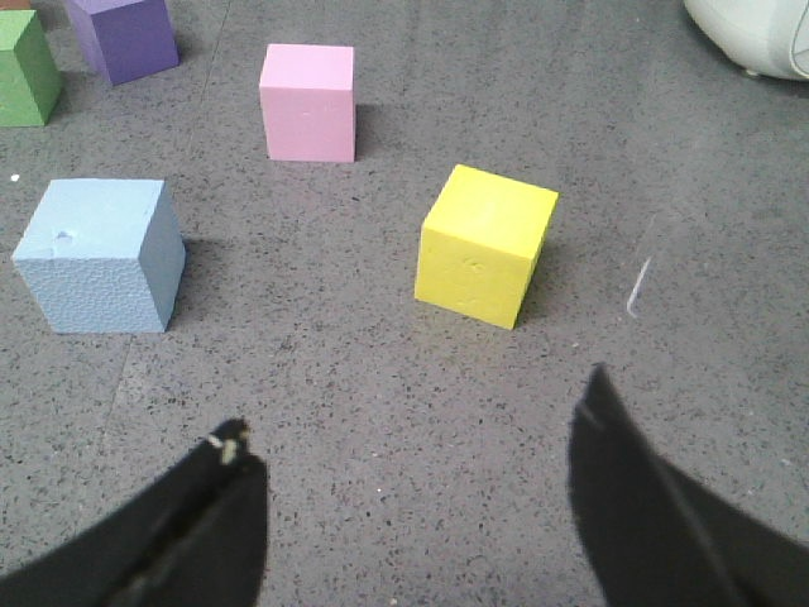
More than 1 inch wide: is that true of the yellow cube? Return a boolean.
true
